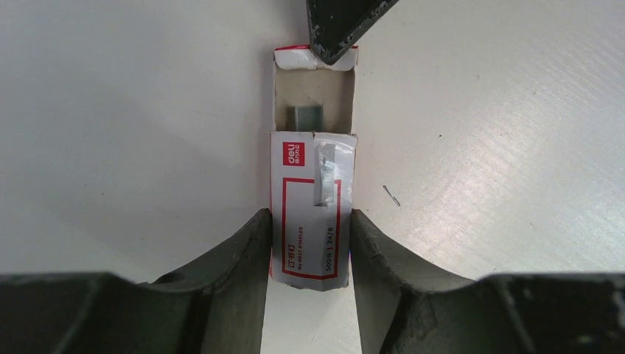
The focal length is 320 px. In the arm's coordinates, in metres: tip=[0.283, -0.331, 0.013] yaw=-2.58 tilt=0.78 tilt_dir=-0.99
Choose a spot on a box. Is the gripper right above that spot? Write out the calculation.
Box: at (313, 155)
Where the gripper would land: (310, 216)
Offset right in the picture ≈ 0.001 m
Offset up in the picture ≈ 0.029 m
Picture right, in the arm's axes = (cos(yaw), sin(yaw)) = (cos(-2.58), sin(-2.58)) = (-0.846, -0.533)
Picture up, in the arm's axes = (-sin(yaw), cos(yaw)) = (0.533, -0.846)
Move = offset right × picture right + offset up × picture up = 0.001 × (-0.846, -0.533) + 0.029 × (0.533, -0.846) = (0.015, -0.025) m
Goal = tip + move = (0.283, -0.331) + (0.015, -0.025) = (0.298, -0.356) m
Distance to move = √(0.015² + (-0.025)²) = 0.029 m
Lined up (within 0.02 m)? 0.029 ≥ 0.02, so no
